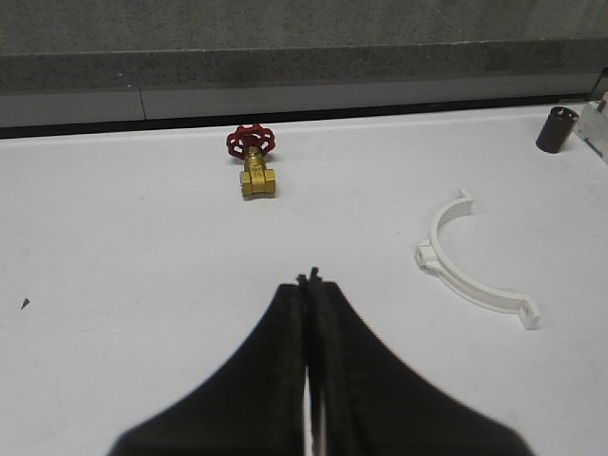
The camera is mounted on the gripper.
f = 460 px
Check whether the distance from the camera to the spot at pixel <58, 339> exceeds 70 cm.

No

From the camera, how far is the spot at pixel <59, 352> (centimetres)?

Approx. 34.3 cm

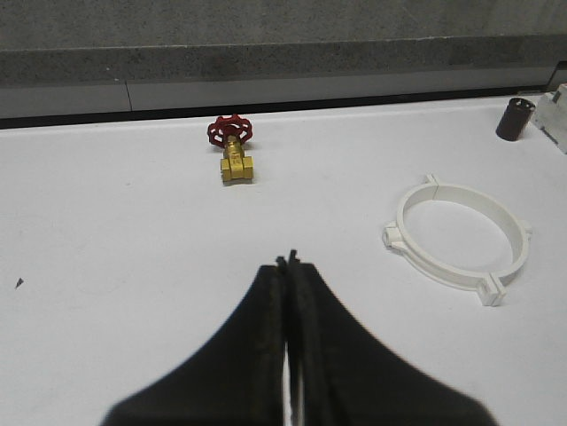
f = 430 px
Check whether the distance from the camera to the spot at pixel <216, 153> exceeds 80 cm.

No

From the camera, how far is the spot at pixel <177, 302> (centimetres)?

Approx. 36.6 cm

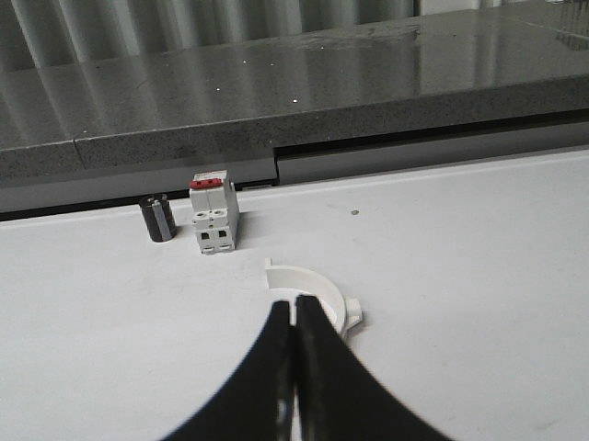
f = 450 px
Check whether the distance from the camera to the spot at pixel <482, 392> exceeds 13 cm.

Yes

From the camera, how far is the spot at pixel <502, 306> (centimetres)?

Approx. 34.9 cm

